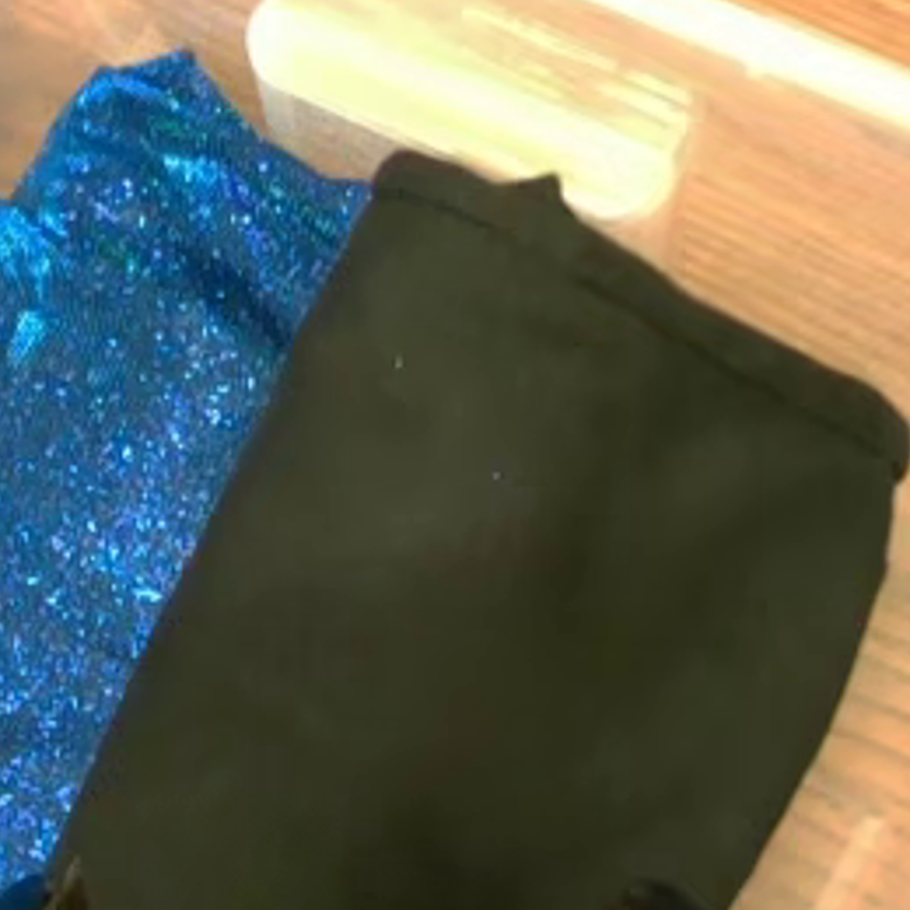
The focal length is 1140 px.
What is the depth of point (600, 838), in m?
0.225
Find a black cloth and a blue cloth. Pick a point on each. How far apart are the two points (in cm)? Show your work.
Black cloth: at (495, 673), depth ≈ 21.5 cm
Blue cloth: at (50, 418), depth ≈ 25.7 cm
Offset in the image plane ≈ 10.8 cm
Depth offset = 25.7 - 21.5 = 4.2 cm
Distance = √(offset in the image plane² + depth offset²) = √(10.8² + 4.2²) = 11.6 cm
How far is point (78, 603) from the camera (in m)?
0.250
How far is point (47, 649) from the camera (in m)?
0.250
